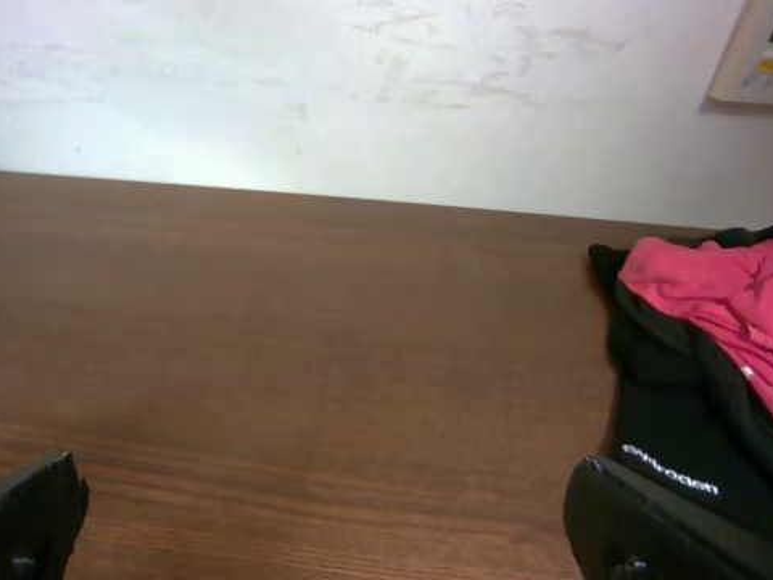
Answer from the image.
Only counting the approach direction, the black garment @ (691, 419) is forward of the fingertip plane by 198 millimeters.
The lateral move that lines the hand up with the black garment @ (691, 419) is 236 millimeters right.
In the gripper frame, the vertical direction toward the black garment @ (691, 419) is down.
